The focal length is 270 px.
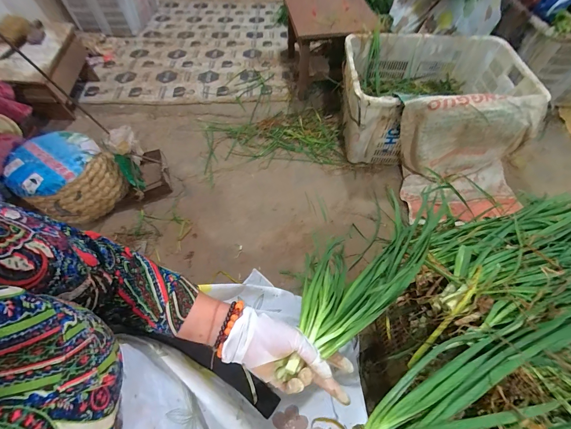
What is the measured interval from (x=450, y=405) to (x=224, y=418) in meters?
0.270

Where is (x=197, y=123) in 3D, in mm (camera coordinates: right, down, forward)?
(-490, -510, 1510)

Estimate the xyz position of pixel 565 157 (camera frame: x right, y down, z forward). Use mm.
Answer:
(1335, -272, 1291)

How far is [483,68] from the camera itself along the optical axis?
1.296 metres

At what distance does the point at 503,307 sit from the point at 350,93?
3.083 feet

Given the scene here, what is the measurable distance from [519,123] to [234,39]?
217.7 cm

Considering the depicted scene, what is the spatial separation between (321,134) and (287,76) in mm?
556

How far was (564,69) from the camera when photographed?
4.331 ft

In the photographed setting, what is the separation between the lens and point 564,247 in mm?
471

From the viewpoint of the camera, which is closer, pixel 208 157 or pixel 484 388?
pixel 484 388

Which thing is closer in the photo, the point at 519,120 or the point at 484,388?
the point at 484,388

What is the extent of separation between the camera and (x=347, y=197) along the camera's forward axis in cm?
120.5

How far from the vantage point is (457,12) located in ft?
3.755

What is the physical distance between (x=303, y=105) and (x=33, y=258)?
153.9 cm

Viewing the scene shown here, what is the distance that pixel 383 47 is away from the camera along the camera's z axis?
1.296 metres

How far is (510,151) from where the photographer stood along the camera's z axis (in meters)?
1.095

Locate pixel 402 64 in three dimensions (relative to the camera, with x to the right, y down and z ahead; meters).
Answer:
(0.579, -0.741, 1.342)

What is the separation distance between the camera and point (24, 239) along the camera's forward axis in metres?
0.201

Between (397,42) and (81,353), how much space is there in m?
1.566

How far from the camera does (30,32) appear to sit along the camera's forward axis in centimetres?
134.6

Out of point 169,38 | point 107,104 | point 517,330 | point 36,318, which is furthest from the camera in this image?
point 169,38

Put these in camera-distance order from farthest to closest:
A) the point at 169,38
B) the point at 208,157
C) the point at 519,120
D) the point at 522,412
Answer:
the point at 169,38 > the point at 208,157 > the point at 519,120 > the point at 522,412

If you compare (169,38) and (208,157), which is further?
(169,38)
